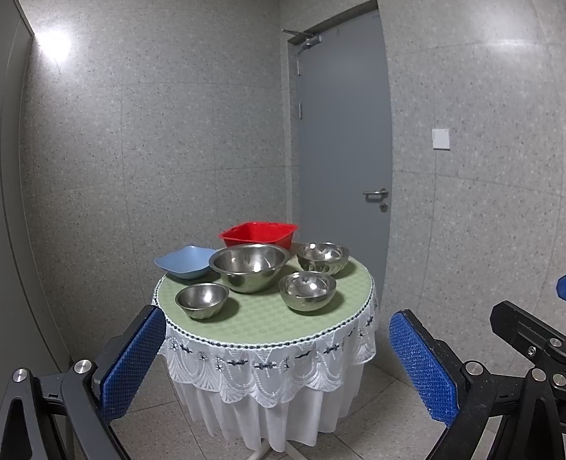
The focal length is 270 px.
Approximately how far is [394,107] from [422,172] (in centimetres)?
35.8

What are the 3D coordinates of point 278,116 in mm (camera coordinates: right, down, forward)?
(-26, -788, 1755)

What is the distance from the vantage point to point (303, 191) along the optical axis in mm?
1970

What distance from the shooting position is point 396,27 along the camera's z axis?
3.198ft

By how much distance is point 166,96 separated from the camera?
52.47 inches

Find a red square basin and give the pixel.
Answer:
[259,233]

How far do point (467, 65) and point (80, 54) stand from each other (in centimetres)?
198.0

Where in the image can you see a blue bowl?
[185, 261]

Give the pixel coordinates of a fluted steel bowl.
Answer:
[323,257]

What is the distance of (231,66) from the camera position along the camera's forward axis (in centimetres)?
149.0

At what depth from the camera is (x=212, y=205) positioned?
163.5cm

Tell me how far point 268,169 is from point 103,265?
48.95 inches

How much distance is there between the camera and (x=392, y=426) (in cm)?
100.0

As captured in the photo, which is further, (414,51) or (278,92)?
(278,92)

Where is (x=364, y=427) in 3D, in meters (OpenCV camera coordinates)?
(0.419, 0.981, 1.025)

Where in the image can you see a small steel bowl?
(202, 299)

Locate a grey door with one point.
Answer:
[340,154]

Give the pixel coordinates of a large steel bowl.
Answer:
(248, 268)

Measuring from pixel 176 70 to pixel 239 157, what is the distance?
69.8 centimetres

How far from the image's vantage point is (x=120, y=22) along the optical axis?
103.6 cm

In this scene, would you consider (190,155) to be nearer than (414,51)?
No

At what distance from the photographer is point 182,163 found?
1.485 meters
